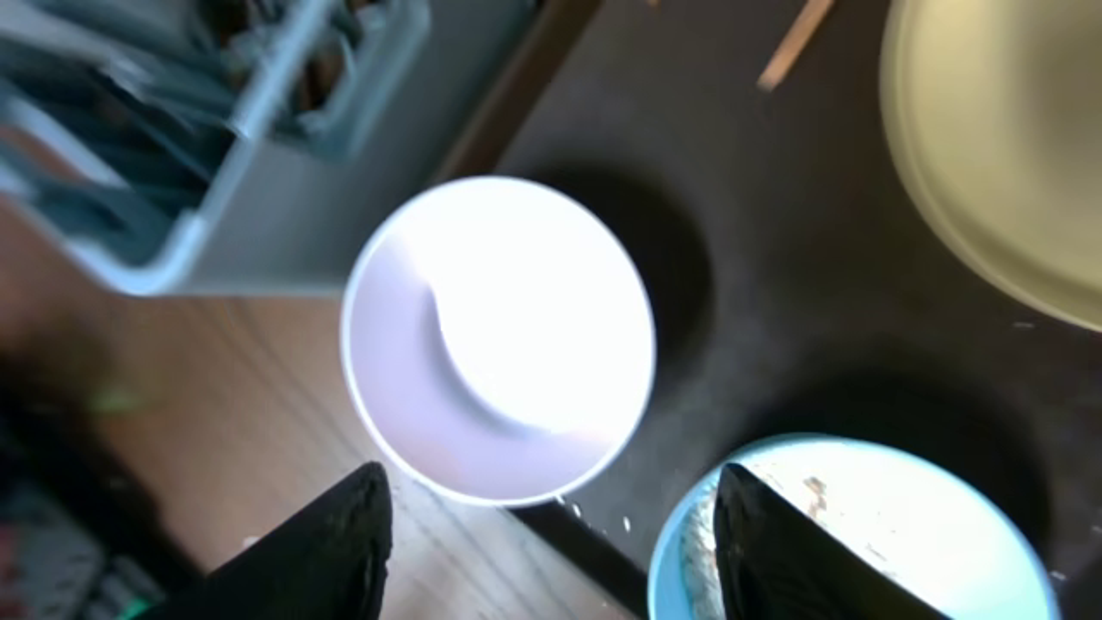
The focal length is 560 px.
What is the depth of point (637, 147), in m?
0.23
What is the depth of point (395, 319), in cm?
23.7
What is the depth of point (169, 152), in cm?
28.1
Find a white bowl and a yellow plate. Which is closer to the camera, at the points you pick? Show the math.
White bowl: pixel (500, 324), depth ≈ 24.7 cm
Yellow plate: pixel (992, 61), depth ≈ 19.8 cm
Depths: 19.8 < 24.7
Answer: yellow plate
